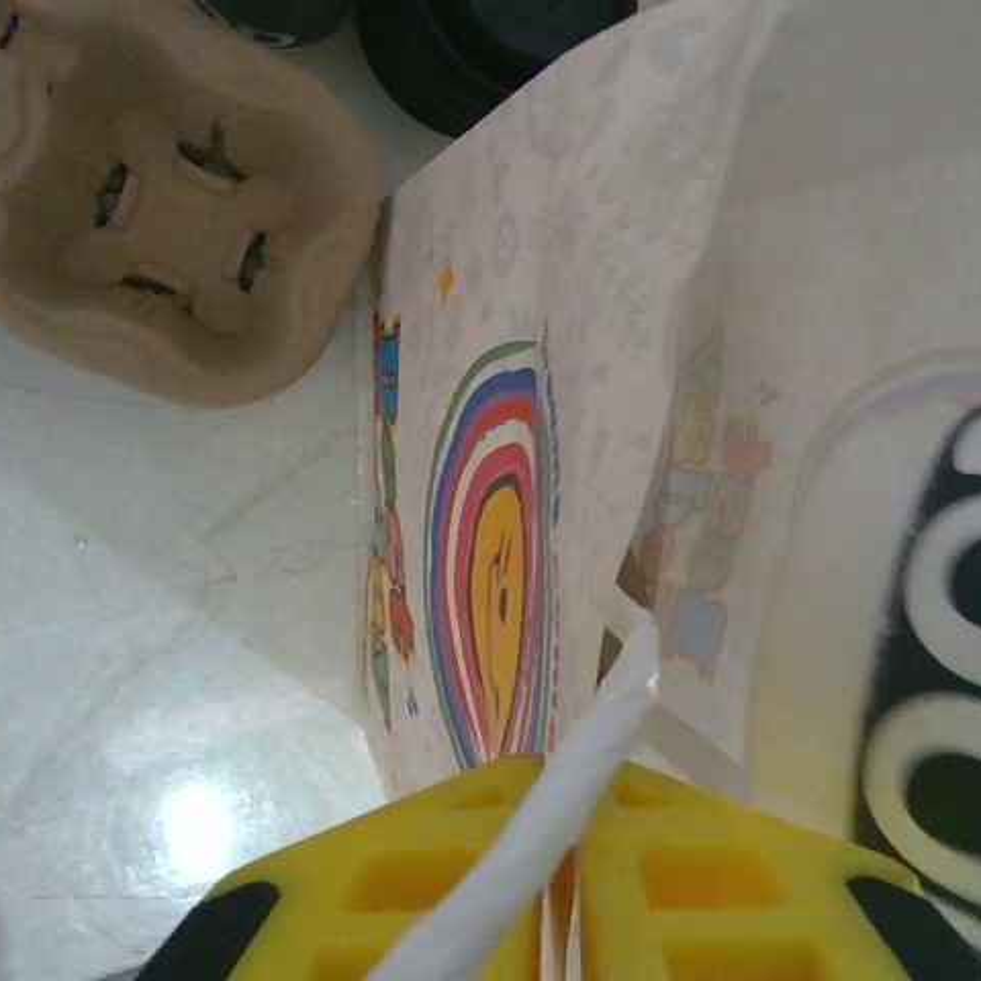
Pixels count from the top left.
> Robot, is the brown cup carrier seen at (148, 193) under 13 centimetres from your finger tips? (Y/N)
N
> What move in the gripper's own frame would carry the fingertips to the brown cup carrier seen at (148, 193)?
13.3 centimetres left, 4.6 centimetres up and 21.0 centimetres forward
